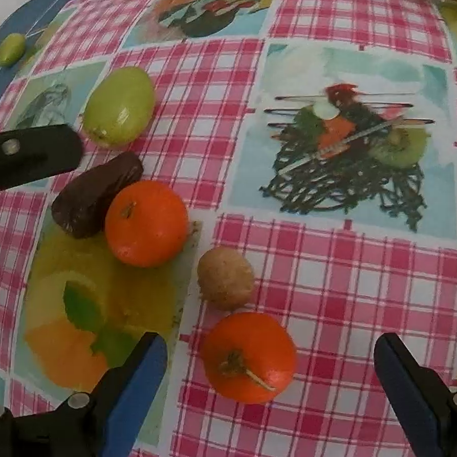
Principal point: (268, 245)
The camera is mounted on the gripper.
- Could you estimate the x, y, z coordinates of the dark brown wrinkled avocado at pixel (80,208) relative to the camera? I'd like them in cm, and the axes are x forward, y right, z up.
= [12.9, -8.9, 2.1]
